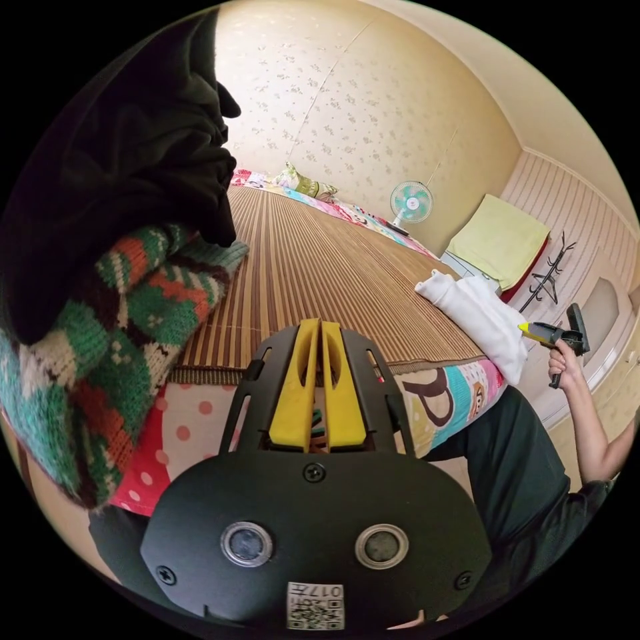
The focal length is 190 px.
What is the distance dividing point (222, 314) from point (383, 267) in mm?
493

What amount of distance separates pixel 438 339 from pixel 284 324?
0.326 metres

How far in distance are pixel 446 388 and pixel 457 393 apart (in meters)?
0.036

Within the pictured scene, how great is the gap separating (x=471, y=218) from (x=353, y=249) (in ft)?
10.008

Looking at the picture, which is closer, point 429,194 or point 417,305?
point 417,305

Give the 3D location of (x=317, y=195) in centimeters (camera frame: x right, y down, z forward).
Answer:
(-4.4, -111.1, 137.2)

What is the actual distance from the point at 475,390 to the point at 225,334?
1.444 feet

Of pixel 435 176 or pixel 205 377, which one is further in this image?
pixel 435 176

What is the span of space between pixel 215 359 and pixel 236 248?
0.624ft

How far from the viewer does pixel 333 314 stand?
270 millimetres

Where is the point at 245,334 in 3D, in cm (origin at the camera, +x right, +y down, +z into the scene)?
(-7.9, 0.8, 18.3)

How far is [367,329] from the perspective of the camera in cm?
28.1

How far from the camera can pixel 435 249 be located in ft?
8.060

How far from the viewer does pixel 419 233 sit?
2.214 metres

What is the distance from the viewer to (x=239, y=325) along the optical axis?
18.7 cm

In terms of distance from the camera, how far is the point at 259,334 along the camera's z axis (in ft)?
0.627

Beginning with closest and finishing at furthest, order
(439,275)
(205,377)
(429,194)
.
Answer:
(205,377) < (439,275) < (429,194)

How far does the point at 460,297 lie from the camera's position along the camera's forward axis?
44.7 cm

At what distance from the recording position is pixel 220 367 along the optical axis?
148 millimetres

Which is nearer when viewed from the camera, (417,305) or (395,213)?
(417,305)

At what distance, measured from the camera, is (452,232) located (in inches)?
89.23

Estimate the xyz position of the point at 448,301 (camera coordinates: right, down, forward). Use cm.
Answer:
(35.9, -7.1, 46.4)

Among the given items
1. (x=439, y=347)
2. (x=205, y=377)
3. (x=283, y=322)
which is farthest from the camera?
(x=439, y=347)
